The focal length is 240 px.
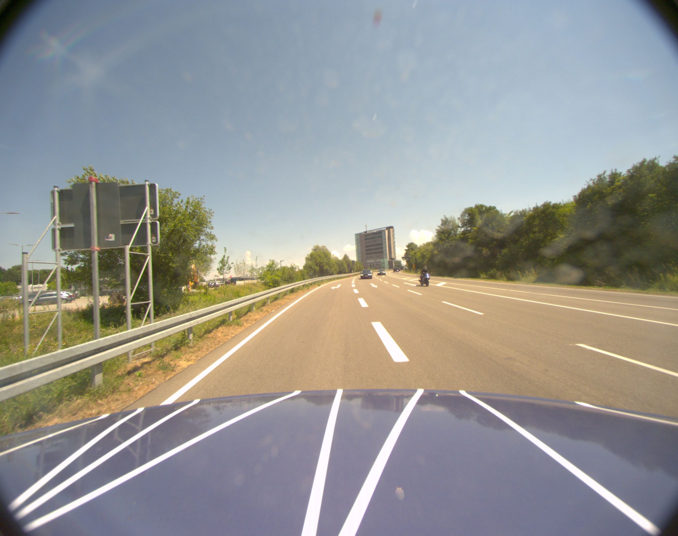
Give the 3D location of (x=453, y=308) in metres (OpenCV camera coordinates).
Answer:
(4.41, 1.48, 9.25)

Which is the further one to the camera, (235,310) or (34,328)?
(34,328)

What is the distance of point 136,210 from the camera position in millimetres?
4856

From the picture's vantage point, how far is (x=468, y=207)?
122ft

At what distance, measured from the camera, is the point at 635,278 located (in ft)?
45.4

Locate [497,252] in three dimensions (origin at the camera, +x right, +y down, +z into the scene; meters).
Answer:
(19.01, -2.12, 28.78)

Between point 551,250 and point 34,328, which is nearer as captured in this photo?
point 34,328

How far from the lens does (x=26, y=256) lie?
4.42m

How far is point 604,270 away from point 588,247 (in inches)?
98.7

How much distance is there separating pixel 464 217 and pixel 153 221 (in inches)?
1615

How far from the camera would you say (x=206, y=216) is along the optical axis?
14913 mm

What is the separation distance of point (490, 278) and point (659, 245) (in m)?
13.1

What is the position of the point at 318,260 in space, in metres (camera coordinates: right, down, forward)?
(-5.72, -2.79, 64.08)

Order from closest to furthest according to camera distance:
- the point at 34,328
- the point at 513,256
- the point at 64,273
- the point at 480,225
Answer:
the point at 34,328 → the point at 64,273 → the point at 513,256 → the point at 480,225

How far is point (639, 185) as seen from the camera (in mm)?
15175

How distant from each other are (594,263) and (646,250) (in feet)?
8.22

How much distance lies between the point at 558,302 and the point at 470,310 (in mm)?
4528

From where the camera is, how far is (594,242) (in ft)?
60.5

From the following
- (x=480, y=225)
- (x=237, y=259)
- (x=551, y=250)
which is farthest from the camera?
(x=237, y=259)

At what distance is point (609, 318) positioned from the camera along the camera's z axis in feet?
22.8

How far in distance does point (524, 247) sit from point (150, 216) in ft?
95.6

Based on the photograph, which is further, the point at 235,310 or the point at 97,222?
the point at 235,310

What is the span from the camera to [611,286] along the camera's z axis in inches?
564
